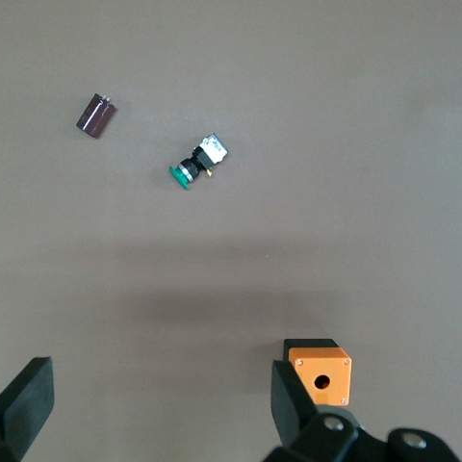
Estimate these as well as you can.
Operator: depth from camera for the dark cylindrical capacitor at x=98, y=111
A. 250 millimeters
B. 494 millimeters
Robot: B
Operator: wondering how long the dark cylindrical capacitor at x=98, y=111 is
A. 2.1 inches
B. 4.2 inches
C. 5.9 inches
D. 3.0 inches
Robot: A
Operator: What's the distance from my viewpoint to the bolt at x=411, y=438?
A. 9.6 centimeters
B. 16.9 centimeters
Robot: A
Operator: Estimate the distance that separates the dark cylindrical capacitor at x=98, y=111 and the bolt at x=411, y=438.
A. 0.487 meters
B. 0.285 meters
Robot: A
